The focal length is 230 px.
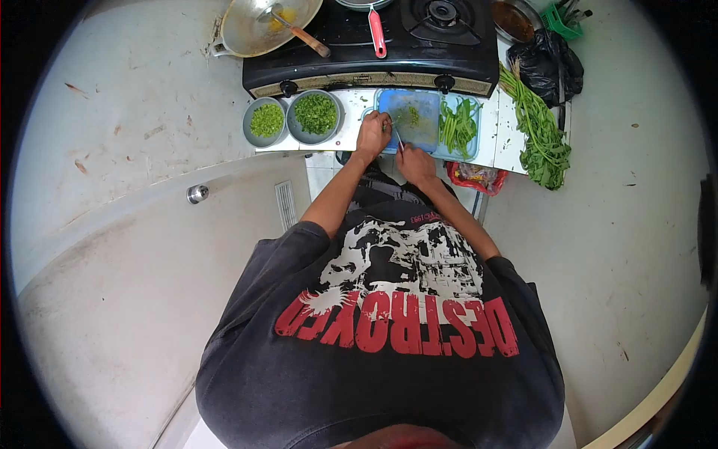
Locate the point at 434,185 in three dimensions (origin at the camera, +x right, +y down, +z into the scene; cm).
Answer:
(16.3, -11.0, 51.0)

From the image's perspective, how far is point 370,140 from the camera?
1.706 feet

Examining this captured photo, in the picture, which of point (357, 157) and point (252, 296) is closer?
point (252, 296)

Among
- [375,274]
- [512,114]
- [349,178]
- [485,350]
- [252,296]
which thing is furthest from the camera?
[512,114]

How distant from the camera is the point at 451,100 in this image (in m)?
0.544

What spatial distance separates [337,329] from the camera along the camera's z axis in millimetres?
215

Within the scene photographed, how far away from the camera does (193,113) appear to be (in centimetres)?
39.0

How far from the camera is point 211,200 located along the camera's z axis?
69.7 cm

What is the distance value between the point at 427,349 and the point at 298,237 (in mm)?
254

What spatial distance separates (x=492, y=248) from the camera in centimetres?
38.8

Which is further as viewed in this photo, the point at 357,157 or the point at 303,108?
the point at 303,108

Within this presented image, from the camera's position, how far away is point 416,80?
0.483 meters

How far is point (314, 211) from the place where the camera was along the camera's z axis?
16.11 inches

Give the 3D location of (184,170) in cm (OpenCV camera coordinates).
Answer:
(-43.7, -15.1, 41.8)

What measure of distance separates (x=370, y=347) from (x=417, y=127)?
22.42 inches

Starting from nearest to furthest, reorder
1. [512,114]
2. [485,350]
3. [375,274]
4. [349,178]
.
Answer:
[485,350] < [375,274] < [349,178] < [512,114]

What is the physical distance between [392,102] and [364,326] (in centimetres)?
56.7

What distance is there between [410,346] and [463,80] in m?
0.594

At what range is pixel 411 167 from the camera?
536mm

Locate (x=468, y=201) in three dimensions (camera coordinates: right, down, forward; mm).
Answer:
(710, -213, 1450)

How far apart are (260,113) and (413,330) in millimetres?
716

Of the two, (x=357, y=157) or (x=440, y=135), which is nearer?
(x=357, y=157)

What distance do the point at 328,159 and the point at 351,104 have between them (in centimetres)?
89.4
